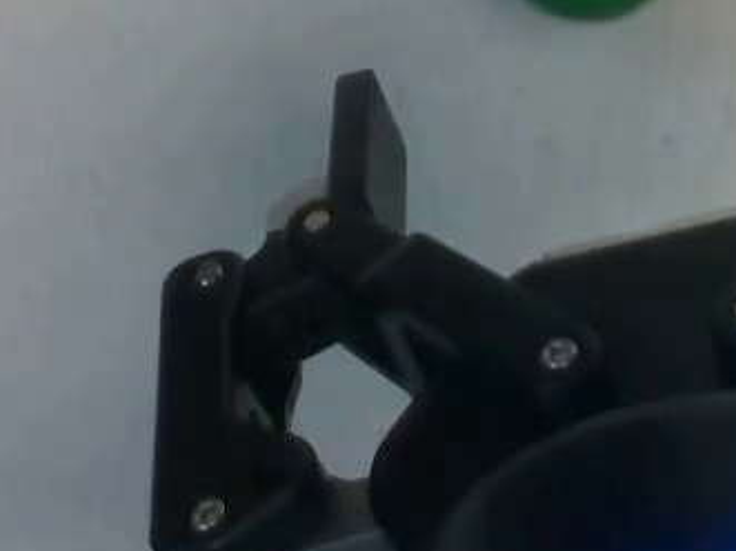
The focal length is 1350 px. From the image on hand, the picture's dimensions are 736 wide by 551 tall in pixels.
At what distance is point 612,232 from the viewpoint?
0.364 meters

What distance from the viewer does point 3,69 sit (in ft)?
1.144

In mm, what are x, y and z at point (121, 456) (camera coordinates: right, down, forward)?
(-78, 58, 441)

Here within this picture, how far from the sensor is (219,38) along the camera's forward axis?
0.337 metres

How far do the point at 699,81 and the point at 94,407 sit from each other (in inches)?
8.34

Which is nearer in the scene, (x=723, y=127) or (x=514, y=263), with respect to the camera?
(x=723, y=127)

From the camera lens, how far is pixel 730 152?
34.5 cm

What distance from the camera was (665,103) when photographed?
337 millimetres

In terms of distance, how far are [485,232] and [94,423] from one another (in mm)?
145

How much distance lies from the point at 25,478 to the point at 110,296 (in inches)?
3.55

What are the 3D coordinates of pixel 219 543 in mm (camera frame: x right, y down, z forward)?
(-16, 28, 147)

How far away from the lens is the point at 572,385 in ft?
0.434

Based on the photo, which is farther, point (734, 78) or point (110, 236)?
point (110, 236)

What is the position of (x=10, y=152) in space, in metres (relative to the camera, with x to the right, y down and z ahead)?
(-0.095, -0.033, 0.366)

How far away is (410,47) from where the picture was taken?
1.095ft

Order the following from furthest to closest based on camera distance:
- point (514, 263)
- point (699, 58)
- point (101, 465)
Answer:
point (101, 465), point (514, 263), point (699, 58)

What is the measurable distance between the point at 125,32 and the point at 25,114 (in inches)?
1.54

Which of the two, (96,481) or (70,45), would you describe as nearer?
(70,45)

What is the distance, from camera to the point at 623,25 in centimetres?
32.5

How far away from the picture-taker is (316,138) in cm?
35.4

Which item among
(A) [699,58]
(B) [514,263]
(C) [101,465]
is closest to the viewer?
(A) [699,58]

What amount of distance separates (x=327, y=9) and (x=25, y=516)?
0.736 feet

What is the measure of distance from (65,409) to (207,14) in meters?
0.153
